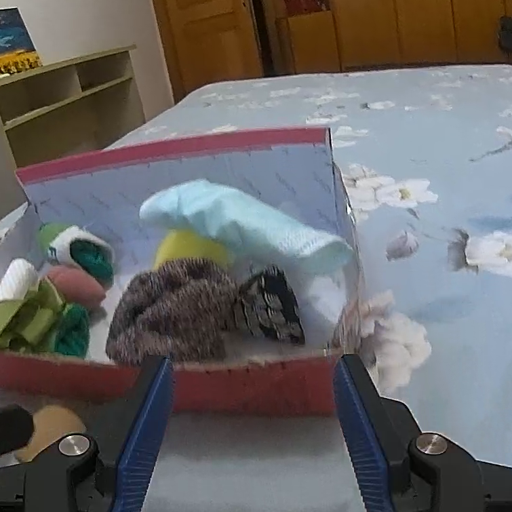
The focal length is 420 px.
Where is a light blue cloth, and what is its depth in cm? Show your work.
Location: (220, 213)
Endpoints: (235, 258), (258, 200)
Span in the image = √((258 - 235)² + (258 - 200)²) = 62 px
Actual span ≈ 3.6 cm
Depth = focal length · actual span / span in the image = 420 · 3.6 / 62 = 24.4 cm
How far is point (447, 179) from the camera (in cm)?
40.8
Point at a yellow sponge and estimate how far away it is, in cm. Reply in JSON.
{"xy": [182, 244], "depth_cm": 27.7}
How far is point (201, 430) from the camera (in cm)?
20.8
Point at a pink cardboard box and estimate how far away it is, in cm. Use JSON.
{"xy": [95, 192], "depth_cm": 33.4}
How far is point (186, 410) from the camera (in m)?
0.214
